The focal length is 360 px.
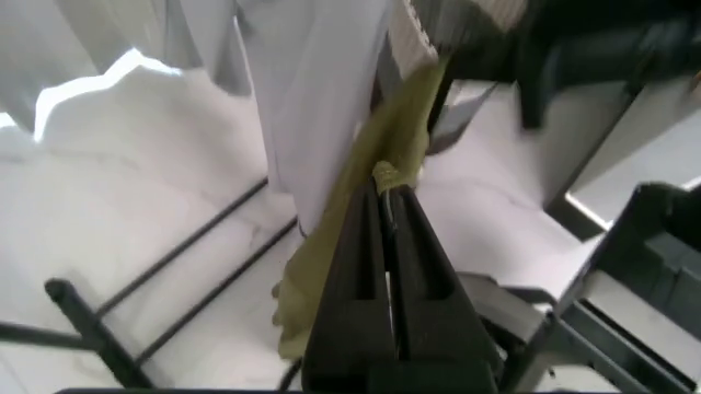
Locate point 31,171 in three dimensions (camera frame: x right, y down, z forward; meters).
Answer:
(-0.812, -0.068, 0.910)

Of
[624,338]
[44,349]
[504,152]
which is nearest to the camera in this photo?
[624,338]

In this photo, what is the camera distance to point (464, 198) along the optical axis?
1.072 m

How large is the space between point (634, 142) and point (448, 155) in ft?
1.550

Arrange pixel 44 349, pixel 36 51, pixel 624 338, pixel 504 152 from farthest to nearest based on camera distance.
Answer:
pixel 504 152
pixel 36 51
pixel 44 349
pixel 624 338

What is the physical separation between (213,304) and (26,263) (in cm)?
43.2

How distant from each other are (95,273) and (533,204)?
1201mm

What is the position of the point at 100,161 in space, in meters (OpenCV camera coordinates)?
(-0.661, -0.097, 0.949)

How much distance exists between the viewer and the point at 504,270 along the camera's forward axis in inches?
38.63

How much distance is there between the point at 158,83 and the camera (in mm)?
1095

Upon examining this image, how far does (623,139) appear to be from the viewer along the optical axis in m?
1.011

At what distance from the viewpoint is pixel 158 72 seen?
1113 mm

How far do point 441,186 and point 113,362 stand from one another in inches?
36.07

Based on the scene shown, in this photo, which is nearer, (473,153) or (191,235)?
(191,235)

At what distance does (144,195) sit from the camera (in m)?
0.920

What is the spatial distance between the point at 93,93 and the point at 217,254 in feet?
2.094

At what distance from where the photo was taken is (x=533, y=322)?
0.648 m

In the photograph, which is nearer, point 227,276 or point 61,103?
point 227,276

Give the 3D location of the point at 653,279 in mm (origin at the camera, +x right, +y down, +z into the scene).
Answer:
(394, 106, 455)

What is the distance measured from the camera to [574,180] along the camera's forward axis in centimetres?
113.7

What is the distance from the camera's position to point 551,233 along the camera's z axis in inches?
41.71

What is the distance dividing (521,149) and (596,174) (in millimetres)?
276
